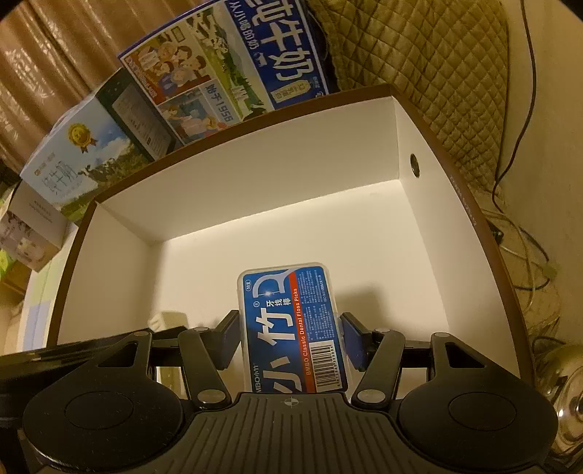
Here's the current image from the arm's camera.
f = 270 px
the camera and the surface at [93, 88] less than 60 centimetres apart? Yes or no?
no

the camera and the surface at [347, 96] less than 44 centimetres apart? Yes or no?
yes

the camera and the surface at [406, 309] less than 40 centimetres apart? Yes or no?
yes

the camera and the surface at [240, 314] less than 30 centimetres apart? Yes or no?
yes

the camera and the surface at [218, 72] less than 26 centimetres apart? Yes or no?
no

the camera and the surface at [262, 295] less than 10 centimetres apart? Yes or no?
no

